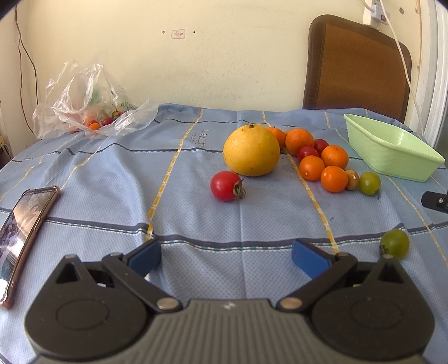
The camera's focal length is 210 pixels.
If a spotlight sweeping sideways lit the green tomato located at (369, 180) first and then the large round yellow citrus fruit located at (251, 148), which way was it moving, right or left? left
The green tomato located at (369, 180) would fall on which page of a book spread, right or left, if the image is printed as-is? right
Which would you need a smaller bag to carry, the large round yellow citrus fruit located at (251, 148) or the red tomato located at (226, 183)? the red tomato
